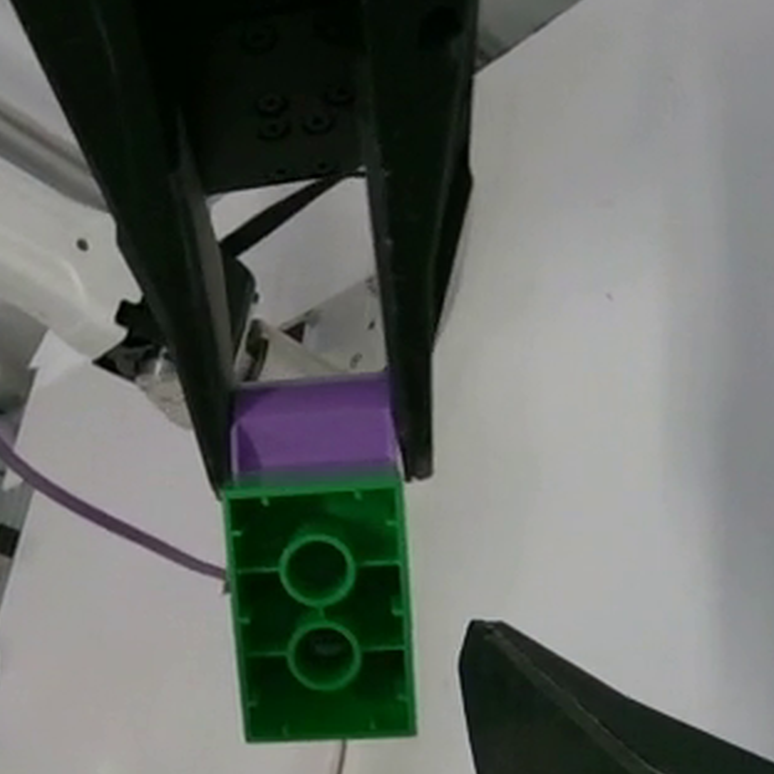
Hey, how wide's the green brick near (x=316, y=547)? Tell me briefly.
That'd be about 31 millimetres.
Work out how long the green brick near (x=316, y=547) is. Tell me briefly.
47 millimetres or so.
